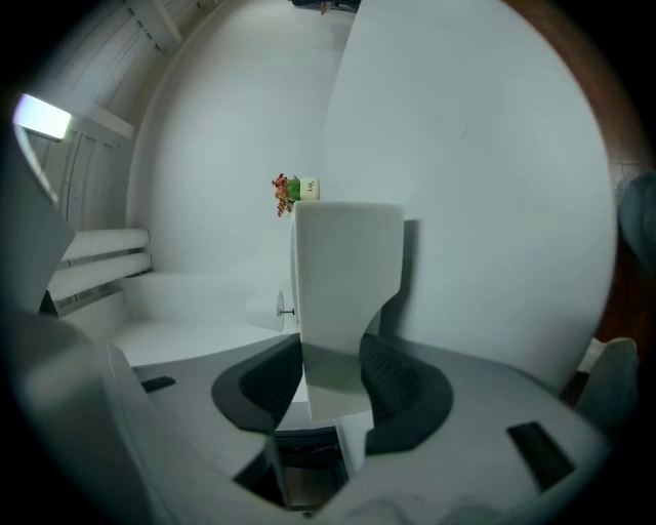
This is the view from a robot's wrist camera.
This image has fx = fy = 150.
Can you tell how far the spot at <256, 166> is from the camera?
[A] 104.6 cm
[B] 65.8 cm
[A] 104.6 cm
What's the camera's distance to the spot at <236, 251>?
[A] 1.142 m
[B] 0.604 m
[A] 1.142 m
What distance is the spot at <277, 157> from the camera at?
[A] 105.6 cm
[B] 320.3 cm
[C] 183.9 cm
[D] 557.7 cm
[A] 105.6 cm
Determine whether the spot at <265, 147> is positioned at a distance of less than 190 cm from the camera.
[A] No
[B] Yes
[B] Yes
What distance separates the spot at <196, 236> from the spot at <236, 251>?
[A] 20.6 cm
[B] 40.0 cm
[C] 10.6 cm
[B] 40.0 cm
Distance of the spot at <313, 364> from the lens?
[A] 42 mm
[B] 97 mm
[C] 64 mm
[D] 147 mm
[B] 97 mm
